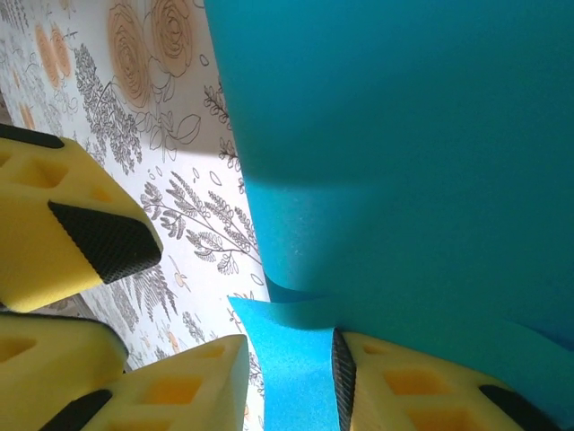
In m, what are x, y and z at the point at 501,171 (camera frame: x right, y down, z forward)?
(0.032, -0.007, 0.053)

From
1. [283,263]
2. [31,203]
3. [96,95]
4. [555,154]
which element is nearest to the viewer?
[555,154]

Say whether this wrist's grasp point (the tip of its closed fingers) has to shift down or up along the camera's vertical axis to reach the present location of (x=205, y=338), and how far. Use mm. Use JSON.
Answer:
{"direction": "down", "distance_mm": 27}

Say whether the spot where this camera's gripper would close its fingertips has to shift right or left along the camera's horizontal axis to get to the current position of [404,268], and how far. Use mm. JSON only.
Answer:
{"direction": "right", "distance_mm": 22}

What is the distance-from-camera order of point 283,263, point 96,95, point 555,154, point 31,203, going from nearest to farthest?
point 555,154
point 31,203
point 283,263
point 96,95

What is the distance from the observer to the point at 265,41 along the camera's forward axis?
78mm

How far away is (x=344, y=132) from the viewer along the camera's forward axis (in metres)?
0.071

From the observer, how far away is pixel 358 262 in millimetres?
80

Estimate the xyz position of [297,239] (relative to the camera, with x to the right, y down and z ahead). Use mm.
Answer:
(2, 6, 92)

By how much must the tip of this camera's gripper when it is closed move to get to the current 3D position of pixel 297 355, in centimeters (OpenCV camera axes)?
(0.1, 0.7, 1.4)

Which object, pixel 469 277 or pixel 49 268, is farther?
pixel 49 268

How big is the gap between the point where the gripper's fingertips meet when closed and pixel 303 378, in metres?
0.023

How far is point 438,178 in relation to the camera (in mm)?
60

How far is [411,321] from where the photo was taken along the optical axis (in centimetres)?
7.5

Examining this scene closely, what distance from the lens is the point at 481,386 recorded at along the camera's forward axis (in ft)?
0.204

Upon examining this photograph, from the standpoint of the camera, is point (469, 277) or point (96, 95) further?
point (96, 95)

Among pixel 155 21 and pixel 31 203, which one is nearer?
pixel 31 203

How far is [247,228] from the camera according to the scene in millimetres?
114

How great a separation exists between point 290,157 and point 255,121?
0.049 feet

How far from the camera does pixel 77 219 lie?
8.1 cm

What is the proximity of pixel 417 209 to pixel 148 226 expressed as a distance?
0.199 ft

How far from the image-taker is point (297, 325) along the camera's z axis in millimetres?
102

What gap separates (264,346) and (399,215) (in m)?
0.074

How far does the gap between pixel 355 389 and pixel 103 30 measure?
0.170 meters

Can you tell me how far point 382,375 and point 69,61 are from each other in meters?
0.235

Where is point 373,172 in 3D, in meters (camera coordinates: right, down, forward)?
(0.016, -0.008, 0.069)

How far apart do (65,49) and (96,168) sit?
16.2 centimetres
